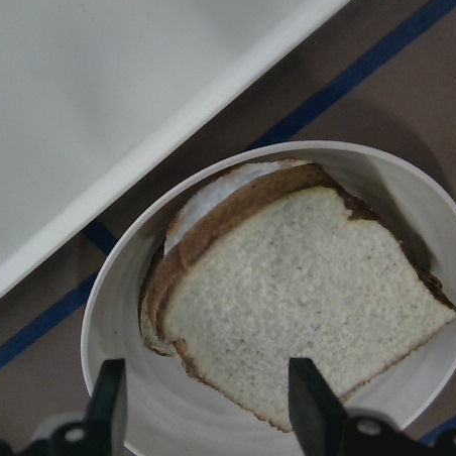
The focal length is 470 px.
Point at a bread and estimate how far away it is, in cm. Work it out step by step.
Position in the image: (292, 269)
Edges: (203, 381), (380, 219)
Size in the image = √((380 − 203)² + (381 − 219)²) = 240 px
True size ≈ 10.3 cm
Distance from the camera = focal length × true size / size in the image = 470 × 10.3 / 240 = 20.2 cm
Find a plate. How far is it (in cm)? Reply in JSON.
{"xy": [180, 416], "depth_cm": 25.9}
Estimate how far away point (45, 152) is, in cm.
20.3
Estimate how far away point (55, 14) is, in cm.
18.4
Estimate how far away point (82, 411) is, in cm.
26.1
